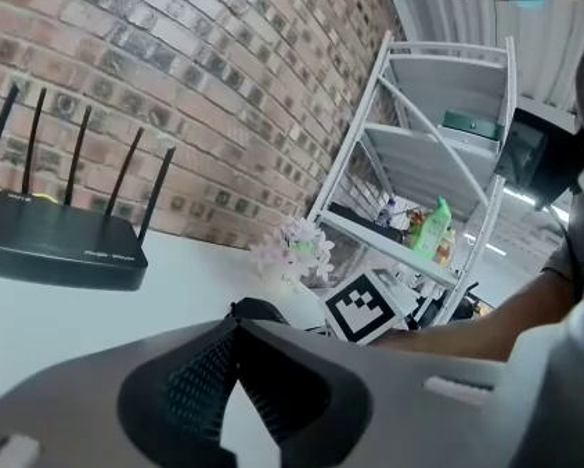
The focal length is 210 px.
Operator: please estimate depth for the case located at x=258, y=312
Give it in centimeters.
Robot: Around 30.8cm
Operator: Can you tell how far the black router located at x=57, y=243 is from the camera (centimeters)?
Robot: Around 15.5cm
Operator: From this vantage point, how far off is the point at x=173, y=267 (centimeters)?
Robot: Around 36.7cm
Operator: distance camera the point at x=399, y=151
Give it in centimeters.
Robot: Around 92.6cm
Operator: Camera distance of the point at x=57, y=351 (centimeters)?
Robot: Around 10.5cm
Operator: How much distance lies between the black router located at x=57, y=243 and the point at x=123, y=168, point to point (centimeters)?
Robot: Around 19.9cm
